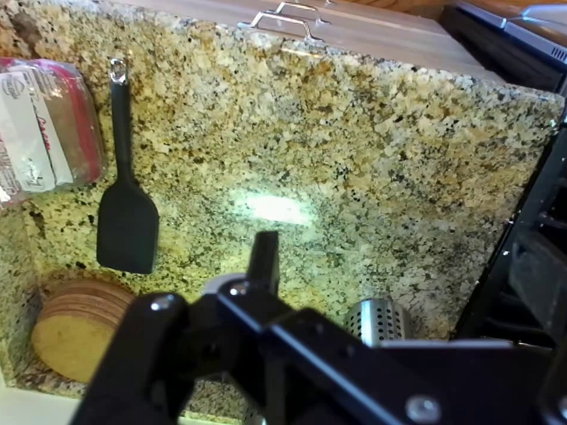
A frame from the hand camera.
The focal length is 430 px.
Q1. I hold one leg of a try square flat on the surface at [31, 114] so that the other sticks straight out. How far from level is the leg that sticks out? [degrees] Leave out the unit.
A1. 58

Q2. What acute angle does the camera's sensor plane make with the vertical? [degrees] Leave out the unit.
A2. 57

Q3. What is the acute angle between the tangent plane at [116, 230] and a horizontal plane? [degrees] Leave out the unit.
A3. 3

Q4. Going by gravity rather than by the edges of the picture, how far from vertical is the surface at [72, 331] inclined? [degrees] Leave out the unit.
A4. 87

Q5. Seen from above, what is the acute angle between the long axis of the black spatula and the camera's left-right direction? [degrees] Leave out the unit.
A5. 79

